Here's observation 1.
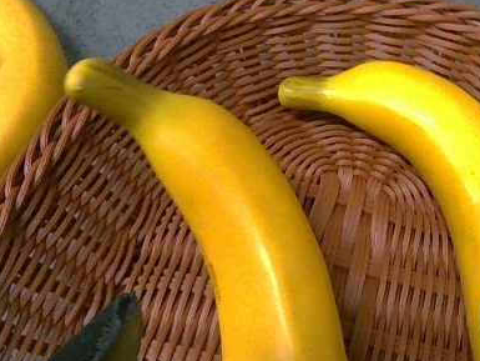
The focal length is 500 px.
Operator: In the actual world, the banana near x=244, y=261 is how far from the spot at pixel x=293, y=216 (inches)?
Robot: 0.9 inches
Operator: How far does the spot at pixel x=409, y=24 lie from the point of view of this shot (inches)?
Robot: 9.3 inches
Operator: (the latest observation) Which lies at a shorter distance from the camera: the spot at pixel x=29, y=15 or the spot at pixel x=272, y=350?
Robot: the spot at pixel x=272, y=350
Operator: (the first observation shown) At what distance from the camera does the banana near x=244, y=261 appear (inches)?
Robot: 6.1 inches
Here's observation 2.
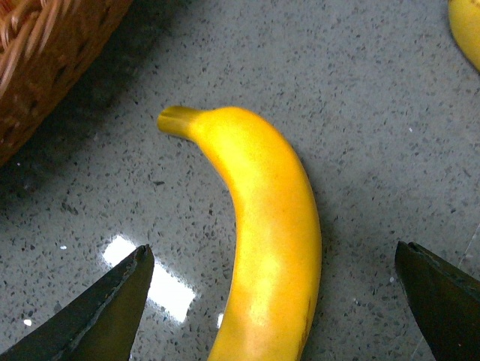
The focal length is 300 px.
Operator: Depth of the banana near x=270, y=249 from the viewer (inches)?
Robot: 4.5 inches
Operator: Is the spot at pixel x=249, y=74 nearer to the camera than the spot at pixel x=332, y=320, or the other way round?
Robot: the spot at pixel x=332, y=320
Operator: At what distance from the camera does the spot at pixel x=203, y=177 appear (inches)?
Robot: 6.4 inches
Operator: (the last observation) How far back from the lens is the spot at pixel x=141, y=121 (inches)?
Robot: 7.0 inches
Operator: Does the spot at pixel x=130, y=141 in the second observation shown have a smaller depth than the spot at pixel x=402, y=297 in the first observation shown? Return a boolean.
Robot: true
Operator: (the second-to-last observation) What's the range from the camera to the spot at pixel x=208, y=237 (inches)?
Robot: 6.5 inches
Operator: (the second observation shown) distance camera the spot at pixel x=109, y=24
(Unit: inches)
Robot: 6.4 inches
